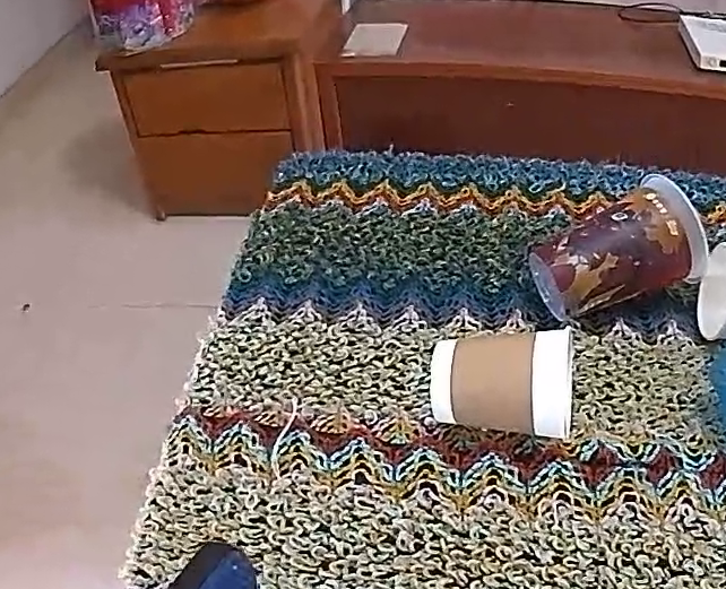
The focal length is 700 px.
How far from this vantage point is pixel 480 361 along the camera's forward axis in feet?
1.348

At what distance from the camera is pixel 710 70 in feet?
4.406

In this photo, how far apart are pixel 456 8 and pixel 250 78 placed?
57.5cm

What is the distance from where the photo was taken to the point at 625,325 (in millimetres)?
491

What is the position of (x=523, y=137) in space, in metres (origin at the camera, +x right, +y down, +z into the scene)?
(0.347, -0.355, 1.502)

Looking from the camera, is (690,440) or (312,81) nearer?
(690,440)

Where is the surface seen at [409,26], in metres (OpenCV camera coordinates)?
(0.088, -0.641, 1.583)

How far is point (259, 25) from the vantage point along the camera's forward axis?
4.649ft

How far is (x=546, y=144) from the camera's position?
1502mm

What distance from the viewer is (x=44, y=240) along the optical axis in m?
1.772

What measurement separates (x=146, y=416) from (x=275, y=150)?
25.13 inches

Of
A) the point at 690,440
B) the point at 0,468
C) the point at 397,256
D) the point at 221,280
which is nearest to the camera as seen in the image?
the point at 690,440

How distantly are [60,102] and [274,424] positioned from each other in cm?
230.6

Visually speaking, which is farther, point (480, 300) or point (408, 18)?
point (408, 18)

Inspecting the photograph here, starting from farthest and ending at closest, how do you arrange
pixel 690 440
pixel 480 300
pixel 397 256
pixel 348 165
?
pixel 348 165, pixel 397 256, pixel 480 300, pixel 690 440

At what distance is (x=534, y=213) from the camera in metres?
0.592

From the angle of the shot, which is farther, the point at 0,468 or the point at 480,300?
the point at 0,468

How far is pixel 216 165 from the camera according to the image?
159.9 cm

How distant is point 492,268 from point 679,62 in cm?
114.0

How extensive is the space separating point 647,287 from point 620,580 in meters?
0.218

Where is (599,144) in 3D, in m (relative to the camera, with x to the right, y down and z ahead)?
(0.515, -0.344, 1.465)

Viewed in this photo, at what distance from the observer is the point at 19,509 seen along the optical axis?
1217 millimetres

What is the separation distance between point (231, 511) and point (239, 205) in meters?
1.317
